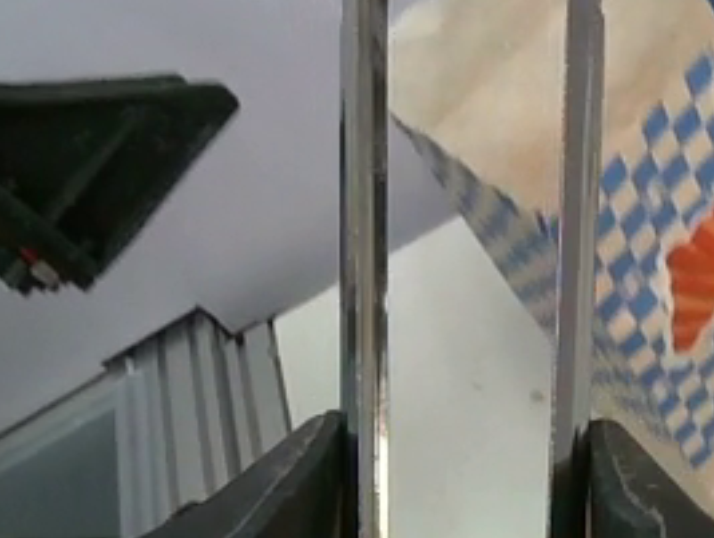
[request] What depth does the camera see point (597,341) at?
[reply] 37.8 centimeters from the camera.
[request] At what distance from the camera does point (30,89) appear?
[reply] Depth: 36.0 centimeters.
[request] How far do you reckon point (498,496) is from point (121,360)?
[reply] 37.9 centimeters or so.
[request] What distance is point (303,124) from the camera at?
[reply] Its depth is about 75.2 centimeters.
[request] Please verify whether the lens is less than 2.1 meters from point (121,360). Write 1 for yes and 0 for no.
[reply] 1
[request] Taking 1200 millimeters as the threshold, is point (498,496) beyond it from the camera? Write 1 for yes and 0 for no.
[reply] 0
